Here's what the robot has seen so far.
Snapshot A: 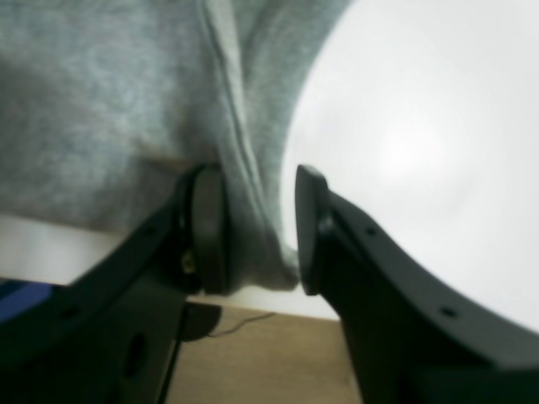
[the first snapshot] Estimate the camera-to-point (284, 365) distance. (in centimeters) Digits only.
102.5

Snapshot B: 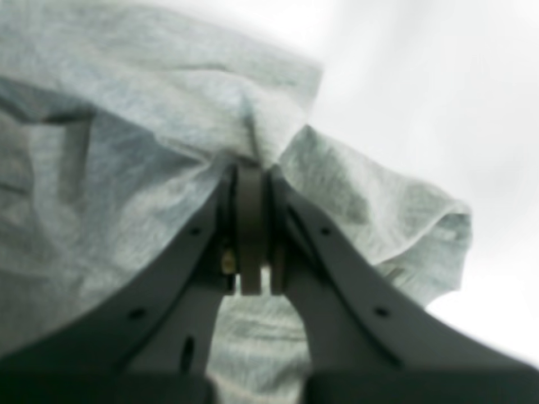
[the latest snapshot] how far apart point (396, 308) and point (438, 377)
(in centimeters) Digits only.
1.9

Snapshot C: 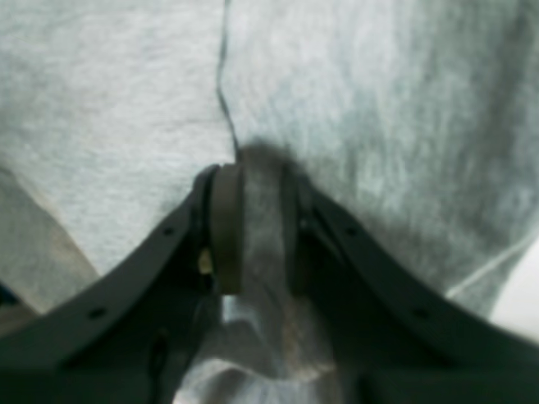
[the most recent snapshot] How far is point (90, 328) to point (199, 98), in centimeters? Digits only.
9.8

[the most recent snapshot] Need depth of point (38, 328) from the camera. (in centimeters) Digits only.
5.1

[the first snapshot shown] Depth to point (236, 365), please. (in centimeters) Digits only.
100.3

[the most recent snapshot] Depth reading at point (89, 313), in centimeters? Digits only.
5.5

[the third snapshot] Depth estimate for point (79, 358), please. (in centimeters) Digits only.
4.7

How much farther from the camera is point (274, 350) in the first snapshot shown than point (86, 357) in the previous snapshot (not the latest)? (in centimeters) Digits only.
96.5

